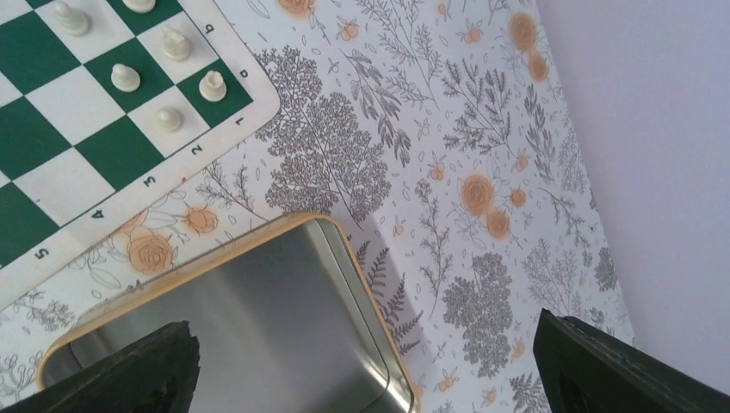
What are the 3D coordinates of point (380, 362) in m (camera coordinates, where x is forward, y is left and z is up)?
(0.329, -0.013, -0.136)

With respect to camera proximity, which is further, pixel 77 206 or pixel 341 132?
pixel 341 132

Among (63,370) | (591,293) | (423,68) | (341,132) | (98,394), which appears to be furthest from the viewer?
(591,293)

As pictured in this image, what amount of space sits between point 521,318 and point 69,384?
0.408 m

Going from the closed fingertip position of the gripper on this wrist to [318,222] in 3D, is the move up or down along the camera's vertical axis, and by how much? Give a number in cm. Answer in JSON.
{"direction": "up", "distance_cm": 2.4}

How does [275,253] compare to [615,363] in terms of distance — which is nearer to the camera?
[615,363]

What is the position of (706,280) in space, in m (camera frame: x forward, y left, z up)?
(0.376, -0.349, -0.072)

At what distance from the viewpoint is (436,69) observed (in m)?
0.342

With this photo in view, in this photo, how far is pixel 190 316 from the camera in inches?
10.31

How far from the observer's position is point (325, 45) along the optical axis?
0.298 metres

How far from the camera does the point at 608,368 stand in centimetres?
7.0

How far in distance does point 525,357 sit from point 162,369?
1.341 ft

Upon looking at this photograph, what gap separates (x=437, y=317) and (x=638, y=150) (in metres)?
0.267

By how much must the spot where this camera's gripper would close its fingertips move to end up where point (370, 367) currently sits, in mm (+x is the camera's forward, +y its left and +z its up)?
(230, -2, -105)

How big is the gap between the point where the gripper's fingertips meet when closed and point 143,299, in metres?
0.186

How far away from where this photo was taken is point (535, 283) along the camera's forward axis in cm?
40.4

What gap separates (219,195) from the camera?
0.884 feet

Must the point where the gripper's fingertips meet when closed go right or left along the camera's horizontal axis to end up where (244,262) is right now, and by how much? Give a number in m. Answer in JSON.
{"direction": "left", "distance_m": 0.094}

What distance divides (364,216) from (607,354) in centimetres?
25.1

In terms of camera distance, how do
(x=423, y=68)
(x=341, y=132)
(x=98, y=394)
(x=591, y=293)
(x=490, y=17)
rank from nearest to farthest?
1. (x=98, y=394)
2. (x=341, y=132)
3. (x=423, y=68)
4. (x=490, y=17)
5. (x=591, y=293)

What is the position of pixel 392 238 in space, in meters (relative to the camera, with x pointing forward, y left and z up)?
(0.330, -0.023, -0.026)

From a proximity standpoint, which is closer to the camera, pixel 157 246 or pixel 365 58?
pixel 157 246

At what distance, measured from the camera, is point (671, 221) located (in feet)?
1.240

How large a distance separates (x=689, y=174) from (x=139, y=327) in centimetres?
48.2

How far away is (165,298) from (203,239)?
47mm

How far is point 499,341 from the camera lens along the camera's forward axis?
1.266 feet

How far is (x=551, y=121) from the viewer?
1.327 feet
